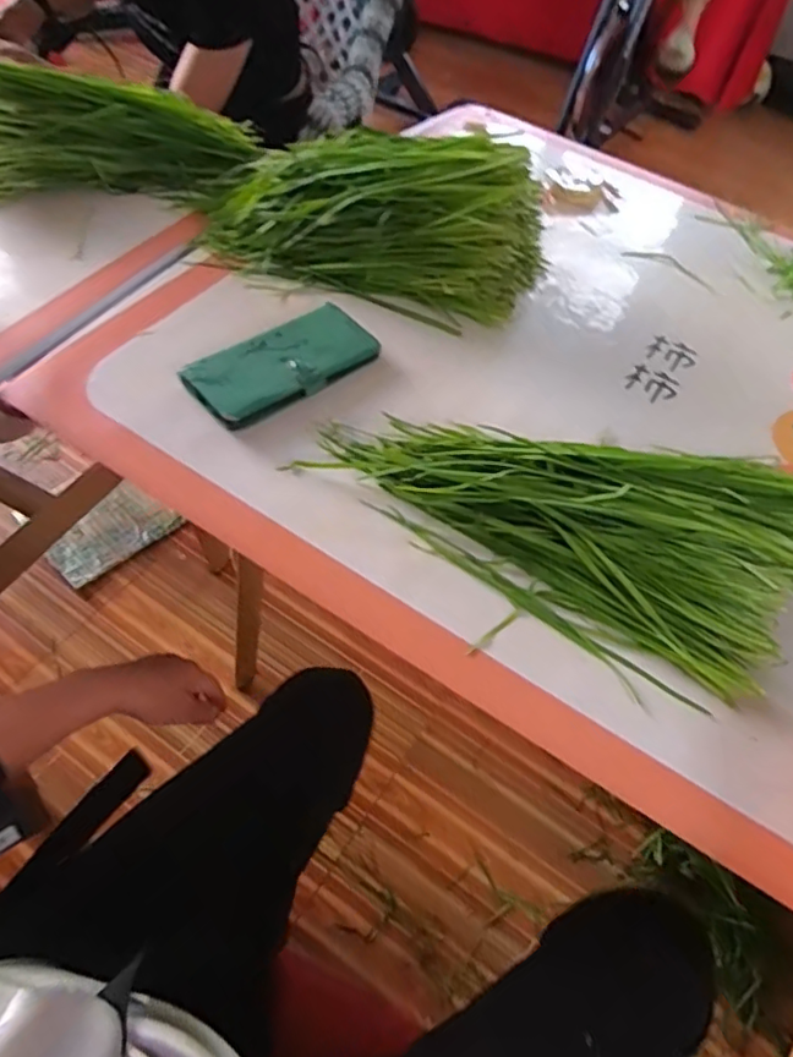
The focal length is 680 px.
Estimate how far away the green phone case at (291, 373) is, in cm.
58.0
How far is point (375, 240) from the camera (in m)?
0.595
